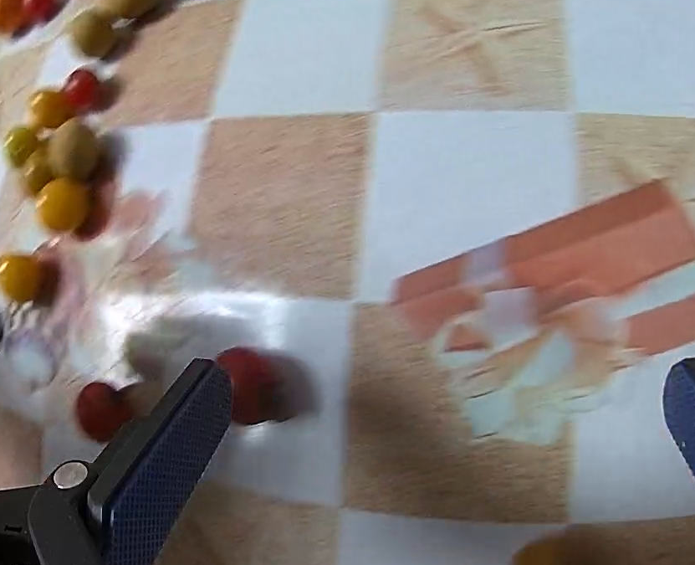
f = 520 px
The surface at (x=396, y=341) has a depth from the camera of 0.14 meters.
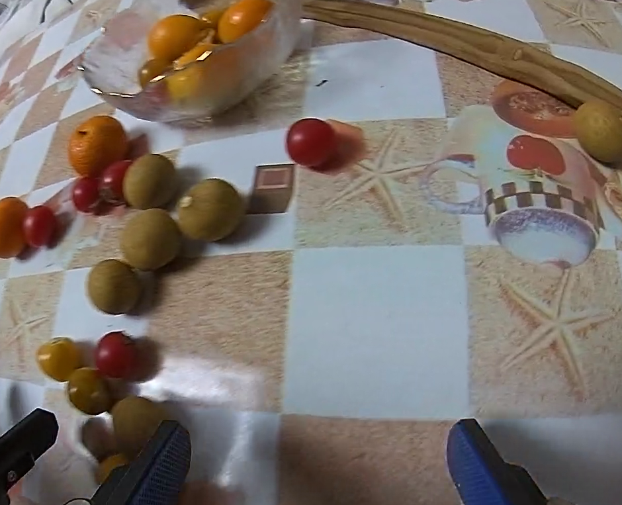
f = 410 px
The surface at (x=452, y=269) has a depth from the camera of 0.14 meters.
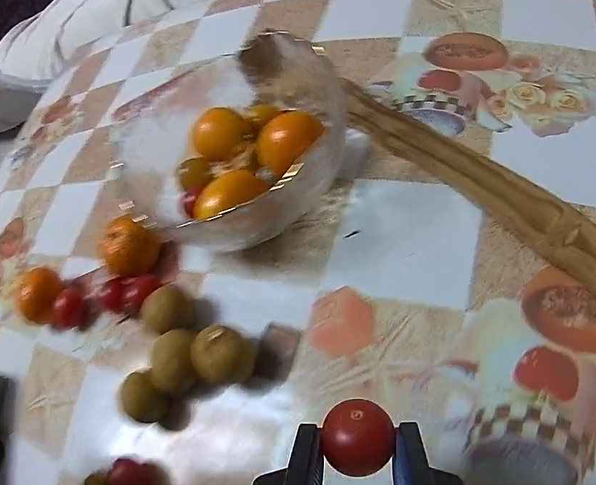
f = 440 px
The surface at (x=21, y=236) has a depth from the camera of 0.34 meters.
